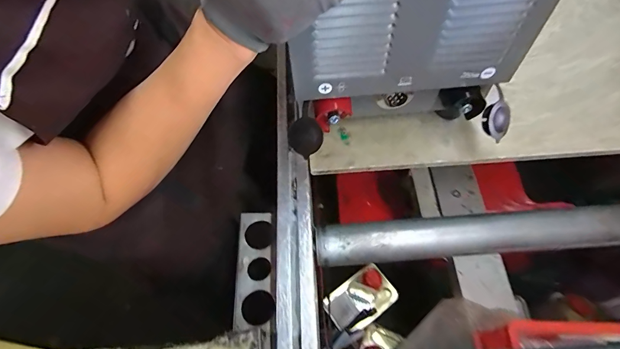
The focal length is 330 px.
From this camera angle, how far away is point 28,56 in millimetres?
181

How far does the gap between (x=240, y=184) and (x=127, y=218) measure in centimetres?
17.4

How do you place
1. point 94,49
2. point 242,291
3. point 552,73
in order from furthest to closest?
point 552,73 → point 242,291 → point 94,49

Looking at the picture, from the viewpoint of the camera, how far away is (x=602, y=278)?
109.2 centimetres

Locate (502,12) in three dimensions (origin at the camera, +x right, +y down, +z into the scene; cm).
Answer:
(16.5, -13.9, 28.0)

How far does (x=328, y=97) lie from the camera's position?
35.3 centimetres

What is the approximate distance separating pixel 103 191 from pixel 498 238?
415mm

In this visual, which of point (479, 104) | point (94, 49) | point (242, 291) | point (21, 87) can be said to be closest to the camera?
point (21, 87)

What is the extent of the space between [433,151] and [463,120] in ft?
0.21

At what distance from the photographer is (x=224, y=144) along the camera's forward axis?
21.70 inches

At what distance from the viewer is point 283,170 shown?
42.7cm

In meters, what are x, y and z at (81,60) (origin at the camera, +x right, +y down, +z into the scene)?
(-0.149, -0.074, 0.219)

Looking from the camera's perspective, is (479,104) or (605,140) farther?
(605,140)

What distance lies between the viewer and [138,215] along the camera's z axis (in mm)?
445

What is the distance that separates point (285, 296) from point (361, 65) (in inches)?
9.67

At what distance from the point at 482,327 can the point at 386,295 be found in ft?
0.98

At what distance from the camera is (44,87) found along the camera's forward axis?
196 millimetres

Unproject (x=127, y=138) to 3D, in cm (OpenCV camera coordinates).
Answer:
(-15.5, -3.1, 28.4)

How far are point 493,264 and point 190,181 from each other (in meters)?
0.53

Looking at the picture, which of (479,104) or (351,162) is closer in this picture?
(479,104)

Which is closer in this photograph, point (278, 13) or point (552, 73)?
point (278, 13)

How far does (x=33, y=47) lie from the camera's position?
0.598ft

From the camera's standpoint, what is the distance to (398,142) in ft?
1.41
